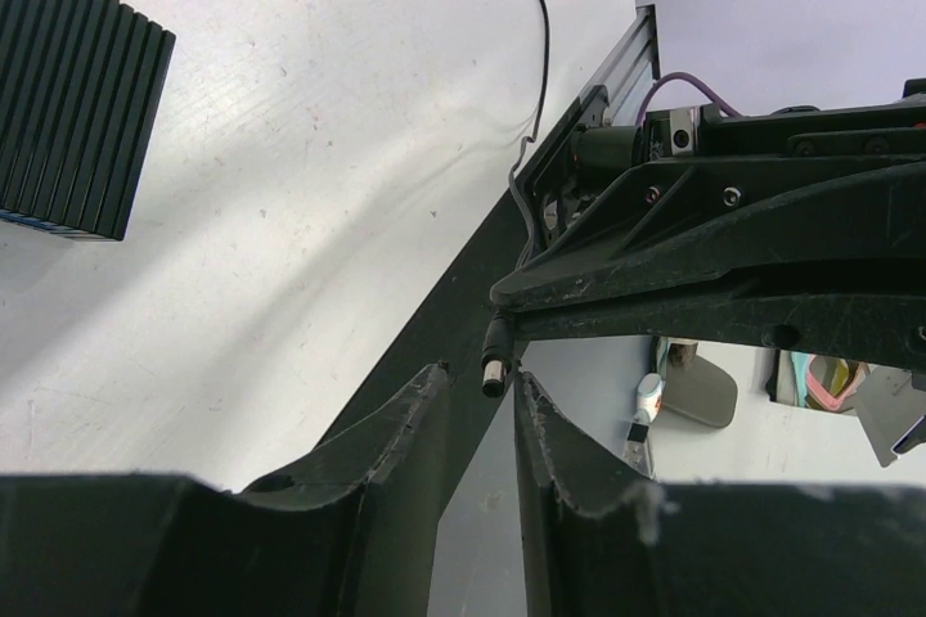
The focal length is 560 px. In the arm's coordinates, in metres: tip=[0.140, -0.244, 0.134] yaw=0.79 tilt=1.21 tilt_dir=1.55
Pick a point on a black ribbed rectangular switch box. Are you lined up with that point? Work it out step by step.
Black ribbed rectangular switch box: at (59, 58)
Going straight down, the gripper lands at: (186, 329)
Error right in the picture ≈ -0.044 m
Error up in the picture ≈ 0.083 m
Picture right, in the arm's axes = (cos(yaw), sin(yaw)) = (cos(0.79), sin(0.79)) = (0.704, 0.710)
Picture up, in the arm's axes = (-sin(yaw), cos(yaw)) = (-0.710, 0.704)
Move = error right · picture right + error up · picture up = -0.044 · (0.704, 0.710) + 0.083 · (-0.710, 0.704) = (-0.090, 0.027) m
Target = tip + move = (0.140, -0.244) + (-0.090, 0.027) = (0.050, -0.217) m
Length of the move = √((-0.090)² + 0.027²) = 0.094 m
Lined up (within 0.02 m)? 0.094 ≥ 0.02, so no
